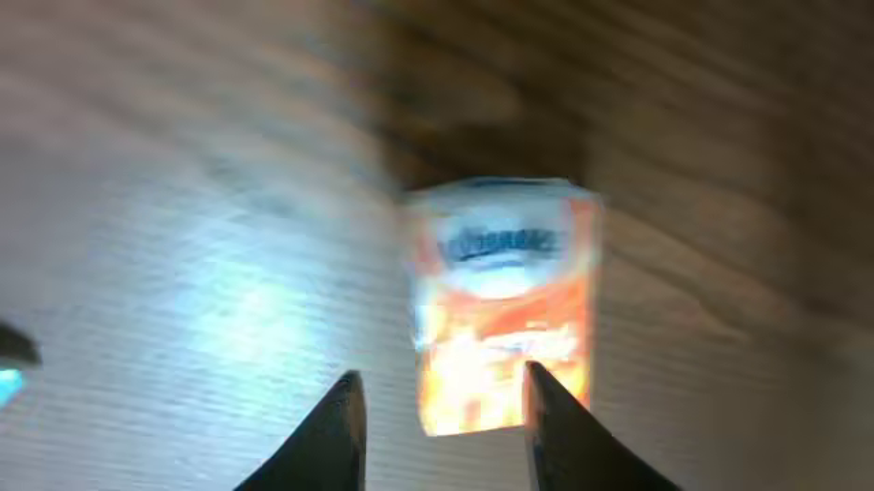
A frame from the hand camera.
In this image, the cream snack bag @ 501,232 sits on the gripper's right.
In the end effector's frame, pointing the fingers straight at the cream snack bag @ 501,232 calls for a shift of 1.8 centimetres to the right and 2.6 centimetres up.
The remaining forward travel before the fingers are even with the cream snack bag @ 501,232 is 3.4 centimetres.
